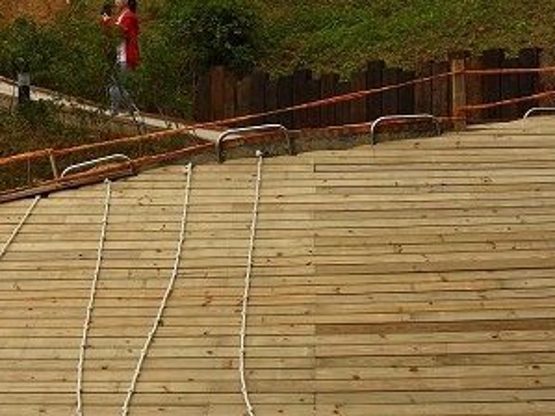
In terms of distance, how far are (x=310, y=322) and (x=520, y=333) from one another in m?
1.20

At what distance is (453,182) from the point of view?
8110mm

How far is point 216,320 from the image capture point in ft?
22.3

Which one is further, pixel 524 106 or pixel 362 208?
pixel 524 106

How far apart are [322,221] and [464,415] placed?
2.25 m

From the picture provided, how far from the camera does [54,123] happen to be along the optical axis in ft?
38.3

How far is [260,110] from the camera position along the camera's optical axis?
10.8m

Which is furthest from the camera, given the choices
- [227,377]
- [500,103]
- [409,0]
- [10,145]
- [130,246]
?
[409,0]

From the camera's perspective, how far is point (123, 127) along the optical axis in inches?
453

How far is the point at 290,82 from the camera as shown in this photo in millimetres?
10668

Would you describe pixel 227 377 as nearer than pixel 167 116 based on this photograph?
Yes

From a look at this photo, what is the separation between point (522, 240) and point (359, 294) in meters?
1.22

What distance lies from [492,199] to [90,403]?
326cm

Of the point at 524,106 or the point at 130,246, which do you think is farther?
the point at 524,106

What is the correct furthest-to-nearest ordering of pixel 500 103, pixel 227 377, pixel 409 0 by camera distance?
pixel 409 0
pixel 500 103
pixel 227 377

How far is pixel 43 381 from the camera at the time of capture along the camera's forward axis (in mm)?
6303

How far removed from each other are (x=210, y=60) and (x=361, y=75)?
15.9 feet

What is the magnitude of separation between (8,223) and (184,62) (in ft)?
20.7

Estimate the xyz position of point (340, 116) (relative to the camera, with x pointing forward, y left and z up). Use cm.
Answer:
(1040, -57, 84)

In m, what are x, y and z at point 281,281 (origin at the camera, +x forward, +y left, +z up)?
(7.16, -0.02, -0.46)

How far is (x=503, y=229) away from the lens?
754cm

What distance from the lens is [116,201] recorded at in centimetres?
825

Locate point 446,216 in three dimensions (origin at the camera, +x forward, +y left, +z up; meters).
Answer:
(7.71, -1.13, -0.06)
